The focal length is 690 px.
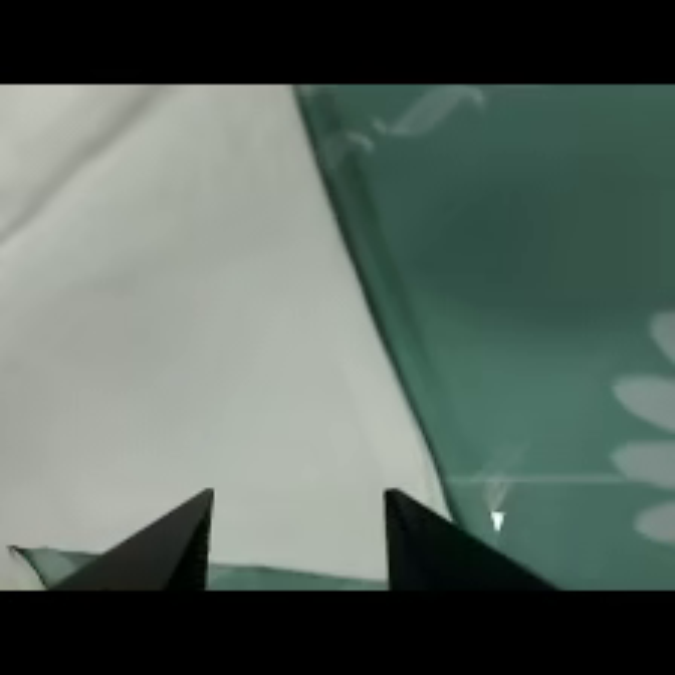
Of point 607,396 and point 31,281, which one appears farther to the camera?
point 31,281

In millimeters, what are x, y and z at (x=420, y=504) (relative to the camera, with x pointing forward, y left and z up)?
(183, -34, -34)

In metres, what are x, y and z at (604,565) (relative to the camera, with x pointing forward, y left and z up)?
(0.212, -0.095, -0.058)

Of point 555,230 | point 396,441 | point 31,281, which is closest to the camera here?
point 555,230

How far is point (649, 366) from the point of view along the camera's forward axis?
177 millimetres

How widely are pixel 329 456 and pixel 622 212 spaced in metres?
0.143

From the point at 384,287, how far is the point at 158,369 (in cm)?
14.1

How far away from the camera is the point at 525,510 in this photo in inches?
8.76

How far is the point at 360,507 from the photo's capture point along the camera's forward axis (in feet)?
0.898

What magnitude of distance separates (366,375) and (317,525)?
88mm

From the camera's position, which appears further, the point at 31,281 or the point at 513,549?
the point at 31,281

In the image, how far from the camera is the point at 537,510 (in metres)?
0.219

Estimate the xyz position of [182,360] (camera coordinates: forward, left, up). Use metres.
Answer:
(0.308, 0.049, 0.007)

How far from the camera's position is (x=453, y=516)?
24.4 cm

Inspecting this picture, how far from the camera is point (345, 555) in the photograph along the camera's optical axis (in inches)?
11.55

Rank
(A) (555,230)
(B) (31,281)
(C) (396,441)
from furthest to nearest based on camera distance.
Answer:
(B) (31,281) → (C) (396,441) → (A) (555,230)

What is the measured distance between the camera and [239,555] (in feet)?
1.149

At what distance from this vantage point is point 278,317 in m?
0.257

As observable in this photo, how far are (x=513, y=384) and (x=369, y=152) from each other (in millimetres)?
81

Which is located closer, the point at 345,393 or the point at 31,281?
the point at 345,393

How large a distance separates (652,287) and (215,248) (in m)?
0.153

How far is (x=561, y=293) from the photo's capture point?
7.23 inches
